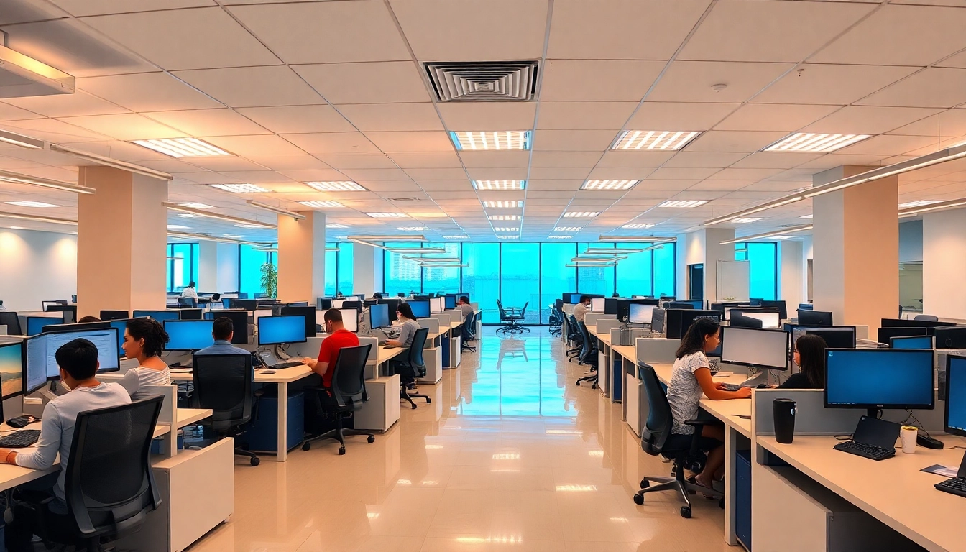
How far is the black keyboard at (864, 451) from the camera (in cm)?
264.5
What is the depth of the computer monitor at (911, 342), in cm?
432.4
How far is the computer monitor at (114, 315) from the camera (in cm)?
702.3
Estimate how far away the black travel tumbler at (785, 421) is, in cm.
279.7
